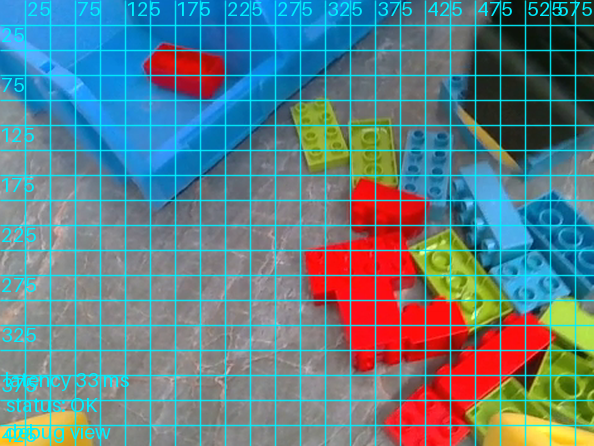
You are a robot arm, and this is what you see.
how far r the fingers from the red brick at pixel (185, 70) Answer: 38.0 centimeters.
